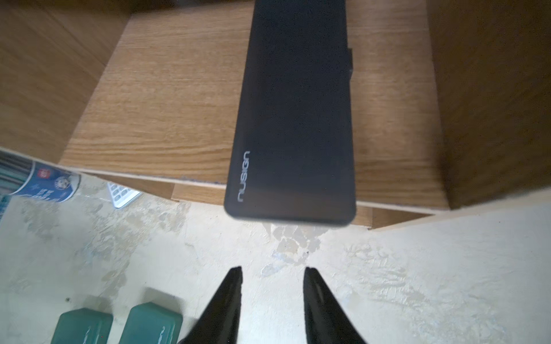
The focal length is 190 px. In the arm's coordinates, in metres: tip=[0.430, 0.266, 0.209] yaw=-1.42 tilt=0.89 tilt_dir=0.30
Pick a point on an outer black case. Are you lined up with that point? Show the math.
Outer black case: at (291, 165)
Going straight down, the gripper lands at: (298, 269)
Gap right in the image: about 0.011 m (as if seen from straight overhead; perspective puts the point's pixel left of the landing spot)
Gap up in the image: about 0.054 m
Image right, in the arm's axes = (cos(yaw), sin(yaw)) = (cos(-1.42), sin(-1.42)) = (0.150, -0.989)
Image up, in the arm's axes = (-sin(yaw), cos(yaw)) = (0.989, 0.150)
Move = gap right * image right + gap up * image up = 0.011 * (0.150, -0.989) + 0.054 * (0.989, 0.150) = (0.055, -0.003) m
Goal = tip + move = (0.430, 0.266) + (0.055, -0.003) = (0.485, 0.263) m
Distance to move = sqrt(0.055^2 + (-0.003)^2) = 0.055 m
Lined up (within 0.02 m)? 0.055 >= 0.02, so no
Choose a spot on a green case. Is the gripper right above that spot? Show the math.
Green case: at (153, 324)
Going straight down, the gripper lands at: (298, 269)
Gap right in the image: about -0.194 m
Gap up in the image: about -0.065 m
Image right, in the arm's axes = (cos(yaw), sin(yaw)) = (cos(-1.42), sin(-1.42)) = (0.150, -0.989)
Image up, in the arm's axes = (-sin(yaw), cos(yaw)) = (0.989, 0.150)
Move = gap right * image right + gap up * image up = -0.194 * (0.150, -0.989) + (-0.065) * (0.989, 0.150) = (-0.093, 0.182) m
Goal = tip + move = (0.430, 0.266) + (-0.093, 0.182) = (0.337, 0.448) m
Distance to move = sqrt((-0.093)^2 + 0.182^2) = 0.204 m
Lined up (within 0.02 m)? 0.204 >= 0.02, so no
